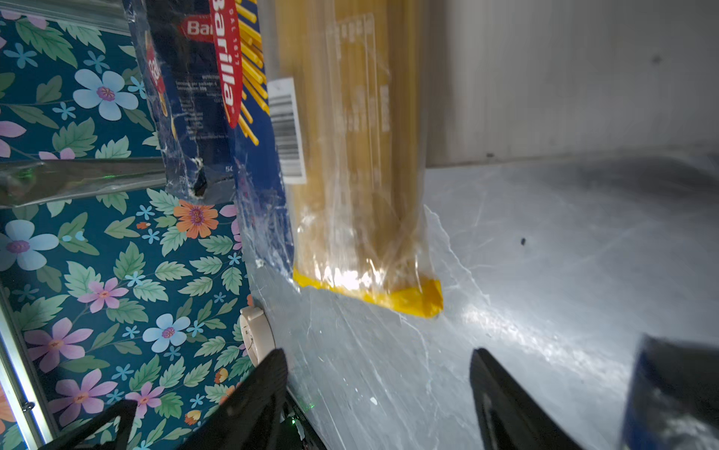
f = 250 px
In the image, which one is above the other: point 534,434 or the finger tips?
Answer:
The finger tips.
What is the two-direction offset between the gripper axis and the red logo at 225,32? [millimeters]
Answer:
Left: 80 mm / up: 110 mm.
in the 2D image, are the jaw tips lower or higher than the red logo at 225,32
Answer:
Lower.
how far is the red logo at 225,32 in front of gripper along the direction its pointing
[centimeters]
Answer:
About 10.4 cm.
